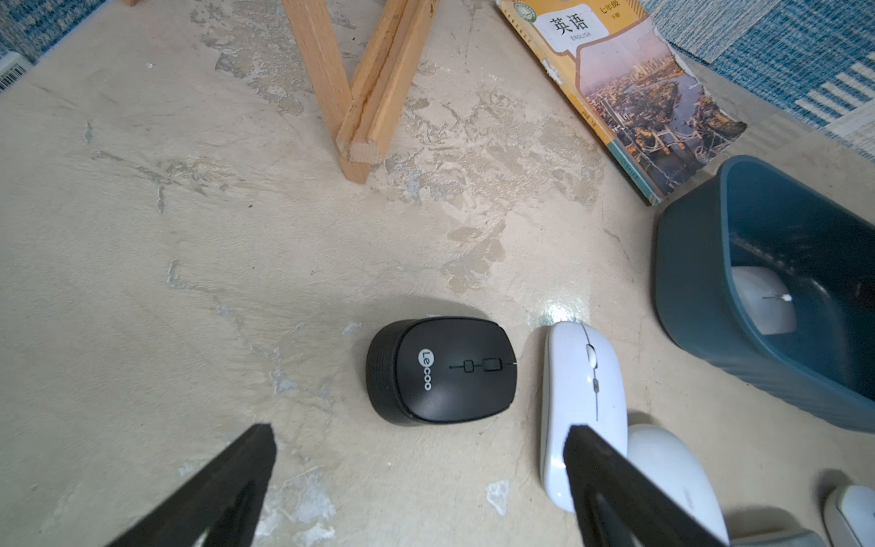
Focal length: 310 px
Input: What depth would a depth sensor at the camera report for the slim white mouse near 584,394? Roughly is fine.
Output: Approximately 19 cm.
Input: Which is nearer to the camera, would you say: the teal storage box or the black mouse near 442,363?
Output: The black mouse.
